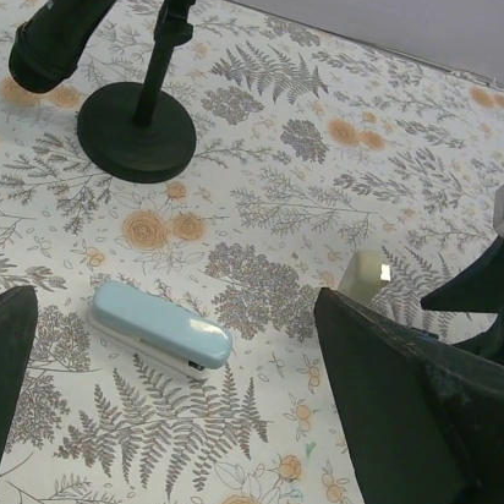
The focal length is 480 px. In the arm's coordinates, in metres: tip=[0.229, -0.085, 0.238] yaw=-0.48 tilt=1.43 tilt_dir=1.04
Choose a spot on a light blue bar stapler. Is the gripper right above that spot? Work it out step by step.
Light blue bar stapler: pixel (168, 333)
Where the gripper would land: (77, 425)
Gap right in the image ≈ 0.050 m
Gap up in the image ≈ 0.056 m
Image right, in the arm's axes = (cos(yaw), sin(yaw)) = (cos(-0.48), sin(-0.48)) = (0.887, -0.462)
Image up, in the arm's axes = (-sin(yaw), cos(yaw)) = (0.462, 0.887)
Move = gap right × image right + gap up × image up = 0.050 × (0.887, -0.462) + 0.056 × (0.462, 0.887) = (0.070, 0.027) m
New position = tip + move = (0.229, -0.085) + (0.070, 0.027) = (0.299, -0.058) m
Distance to move = √(0.070² + 0.027²) = 0.075 m
Lined up (within 0.02 m)? 0.075 ≥ 0.02, so no
